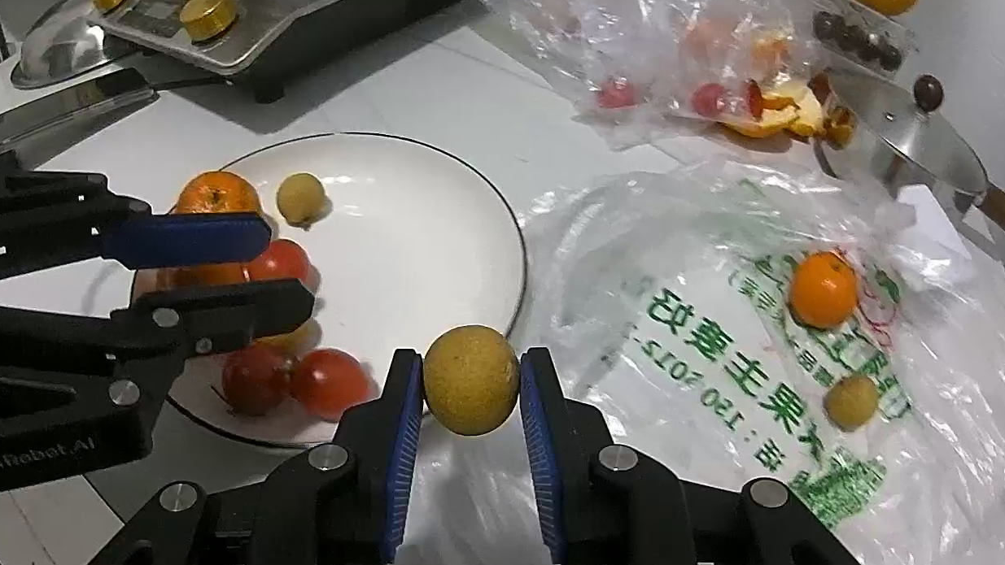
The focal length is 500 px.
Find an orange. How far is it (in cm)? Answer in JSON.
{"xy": [823, 291], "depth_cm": 20.7}
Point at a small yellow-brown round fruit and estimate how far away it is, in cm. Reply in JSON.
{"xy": [469, 365], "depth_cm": 11.2}
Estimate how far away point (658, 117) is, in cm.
33.8
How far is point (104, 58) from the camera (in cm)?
45.5
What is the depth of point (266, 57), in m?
0.305
